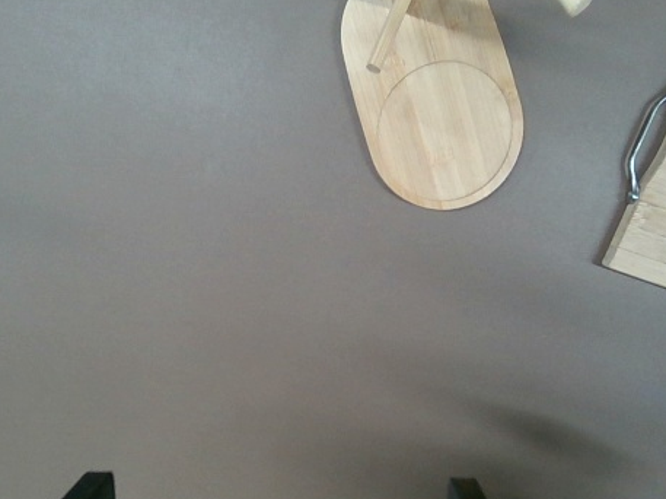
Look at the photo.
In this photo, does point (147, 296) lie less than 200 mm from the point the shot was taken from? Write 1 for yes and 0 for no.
0
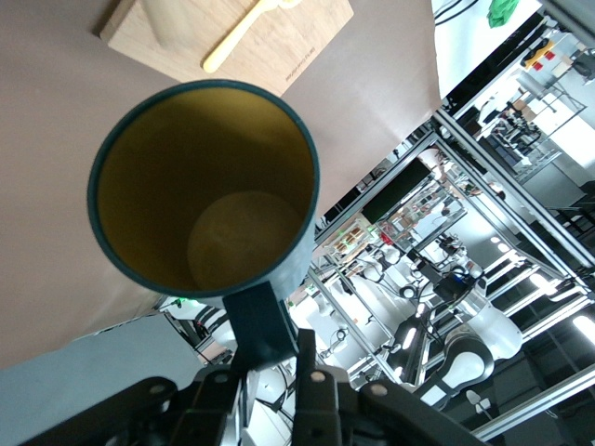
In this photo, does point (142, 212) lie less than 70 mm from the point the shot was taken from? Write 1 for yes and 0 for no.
0
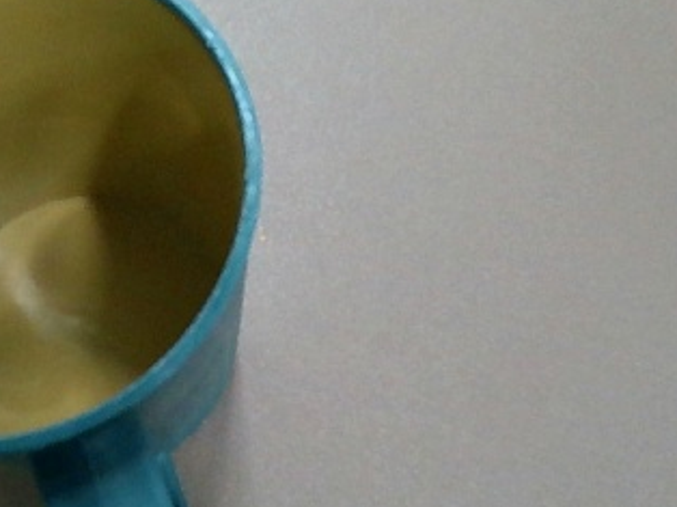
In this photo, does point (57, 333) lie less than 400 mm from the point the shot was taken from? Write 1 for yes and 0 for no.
1
